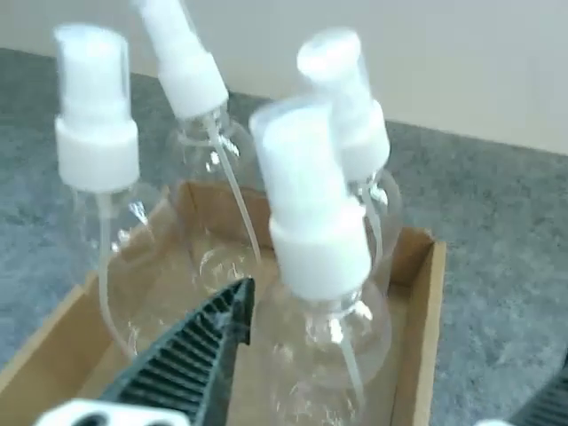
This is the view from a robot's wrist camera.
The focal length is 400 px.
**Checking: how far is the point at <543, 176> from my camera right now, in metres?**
0.299 metres.

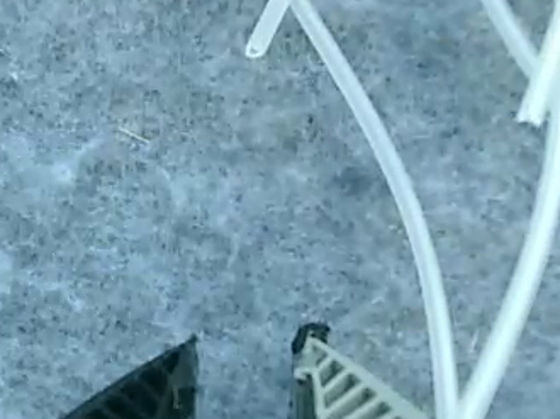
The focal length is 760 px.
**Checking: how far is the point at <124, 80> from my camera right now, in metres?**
0.136 metres.

